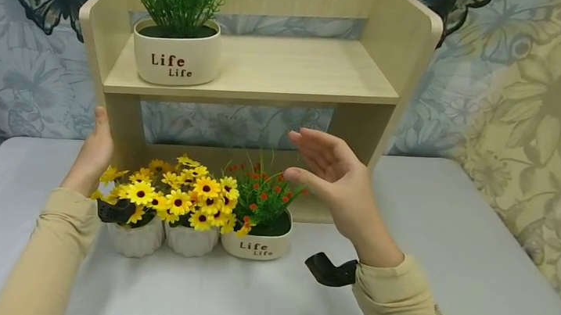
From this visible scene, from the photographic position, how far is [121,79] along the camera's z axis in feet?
1.509

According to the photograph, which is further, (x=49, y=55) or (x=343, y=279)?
(x=49, y=55)

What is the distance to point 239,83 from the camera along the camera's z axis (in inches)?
19.24

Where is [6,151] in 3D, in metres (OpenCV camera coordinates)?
(-0.600, -0.010, 0.705)

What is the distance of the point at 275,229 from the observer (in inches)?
23.78

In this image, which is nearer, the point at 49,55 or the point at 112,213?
the point at 112,213

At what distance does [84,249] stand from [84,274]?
0.180 meters

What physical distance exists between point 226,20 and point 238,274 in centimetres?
46.9

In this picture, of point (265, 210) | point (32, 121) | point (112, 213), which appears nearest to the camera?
point (112, 213)

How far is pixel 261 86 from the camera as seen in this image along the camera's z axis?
488 millimetres

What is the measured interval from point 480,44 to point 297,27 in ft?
1.104

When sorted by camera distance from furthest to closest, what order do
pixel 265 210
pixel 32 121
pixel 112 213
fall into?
pixel 32 121, pixel 265 210, pixel 112 213

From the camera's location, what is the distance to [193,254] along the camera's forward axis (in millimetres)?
580

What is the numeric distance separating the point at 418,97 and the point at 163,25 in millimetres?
559

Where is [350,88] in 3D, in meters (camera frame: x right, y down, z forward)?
(0.091, -0.103, 0.514)

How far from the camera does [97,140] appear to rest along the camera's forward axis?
0.442m

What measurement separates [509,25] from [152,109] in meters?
0.662

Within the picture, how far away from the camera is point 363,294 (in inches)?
16.43

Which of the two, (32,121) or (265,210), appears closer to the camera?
(265,210)

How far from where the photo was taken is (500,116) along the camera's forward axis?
2.504ft

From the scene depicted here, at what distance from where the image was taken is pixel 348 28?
64.6 cm

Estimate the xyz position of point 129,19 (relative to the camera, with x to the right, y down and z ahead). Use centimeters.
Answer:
(-23.9, -24.8, 54.2)

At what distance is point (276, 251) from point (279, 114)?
309 millimetres
